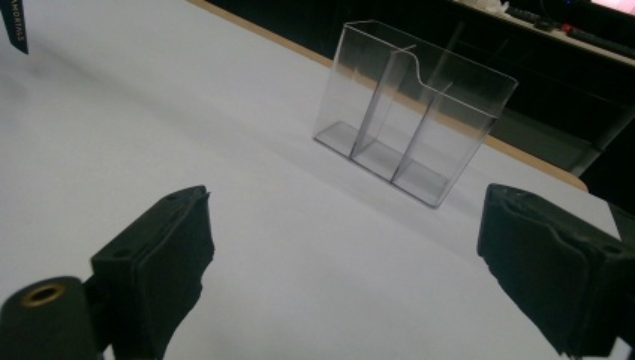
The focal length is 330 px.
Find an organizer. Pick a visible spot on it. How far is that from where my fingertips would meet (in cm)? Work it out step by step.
Where the fingertips would meet: pixel (342, 198), depth: about 11.2 cm
Organizer: pixel (414, 101), depth: about 23.5 cm
Forward = object depth - fingertip depth = 23.5 - 11.2 = 12.3 cm
Right of the fingertips: about 6.1 cm
Down from the fingertips: about -6.3 cm
Distance = sqrt(forward^2 + right^2 + down^2) = sqrt(12.3^2 + 6.1^2 + (-6.3)^2) = 15.1 cm
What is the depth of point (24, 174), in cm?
18.5
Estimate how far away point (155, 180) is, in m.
0.21
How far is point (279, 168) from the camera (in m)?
0.25
